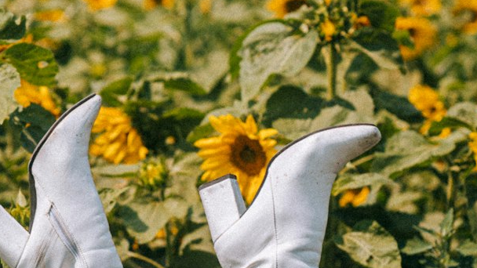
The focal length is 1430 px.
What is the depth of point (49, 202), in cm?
185.4
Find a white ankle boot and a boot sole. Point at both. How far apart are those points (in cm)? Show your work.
White ankle boot: at (69, 236), depth ≈ 183.8 cm
Boot sole: at (285, 149), depth ≈ 188.4 cm
Offset across the image ≈ 30.4 cm
Depth offset = 188.4 - 183.8 = 4.6 cm
Straight-line distance = √(offset across the image² + depth offset²) = √(30.4² + 4.6²) = 30.7 cm
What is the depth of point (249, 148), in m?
2.023
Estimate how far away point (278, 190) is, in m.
1.855
